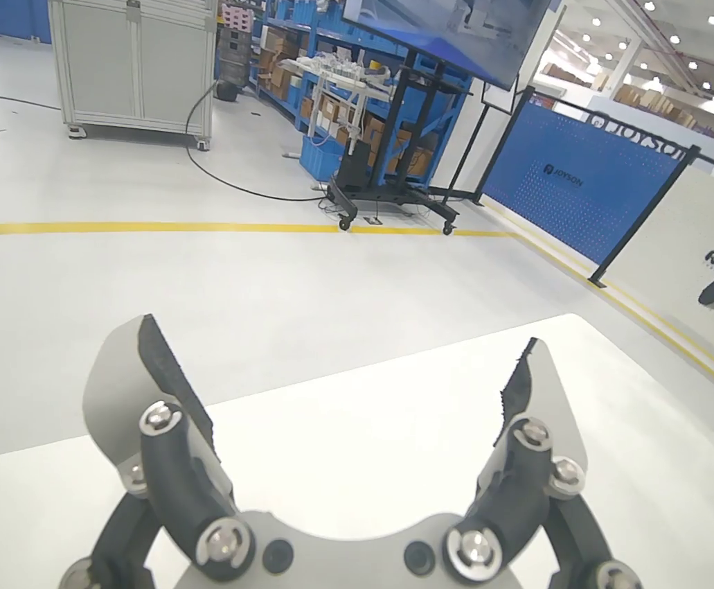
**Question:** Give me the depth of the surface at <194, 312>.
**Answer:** 1.24 metres

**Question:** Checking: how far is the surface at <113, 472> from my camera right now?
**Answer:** 0.23 metres

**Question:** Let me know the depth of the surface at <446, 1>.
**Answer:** 1.82 metres

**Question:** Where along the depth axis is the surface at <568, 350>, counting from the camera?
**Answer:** 0.62 metres

